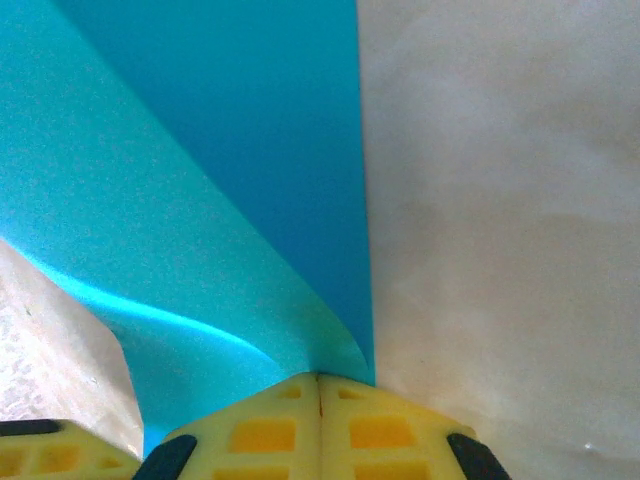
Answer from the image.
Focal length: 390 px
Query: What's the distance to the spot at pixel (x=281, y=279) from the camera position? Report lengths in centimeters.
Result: Its depth is about 8.1 centimeters.
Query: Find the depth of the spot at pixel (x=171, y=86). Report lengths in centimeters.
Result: The spot at pixel (x=171, y=86) sits about 7.4 centimeters away.
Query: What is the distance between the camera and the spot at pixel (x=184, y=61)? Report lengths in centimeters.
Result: The camera is 7.1 centimeters from the spot at pixel (x=184, y=61).
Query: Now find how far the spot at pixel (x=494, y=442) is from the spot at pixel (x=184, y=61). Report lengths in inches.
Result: About 3.4 inches.
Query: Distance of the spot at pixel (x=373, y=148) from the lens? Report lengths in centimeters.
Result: 6.2 centimeters.
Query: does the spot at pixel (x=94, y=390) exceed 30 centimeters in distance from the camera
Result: No
